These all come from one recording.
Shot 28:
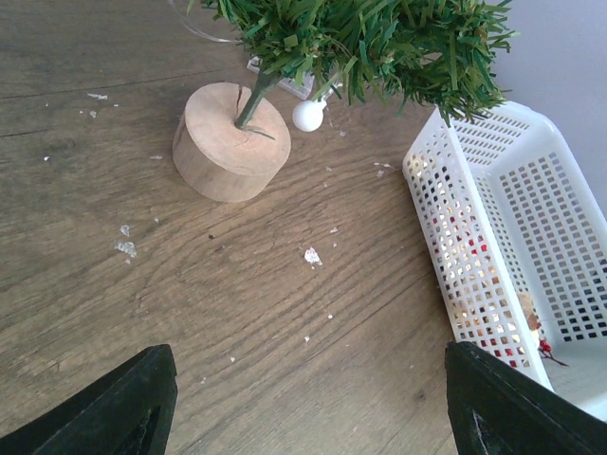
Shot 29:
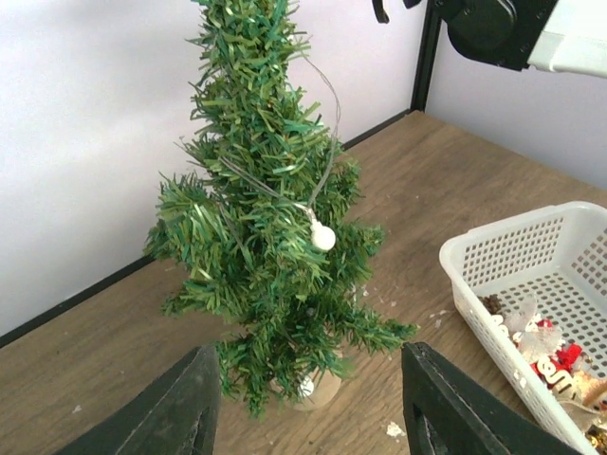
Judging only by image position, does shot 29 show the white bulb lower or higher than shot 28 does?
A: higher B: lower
B
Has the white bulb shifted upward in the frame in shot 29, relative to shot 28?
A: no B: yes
A
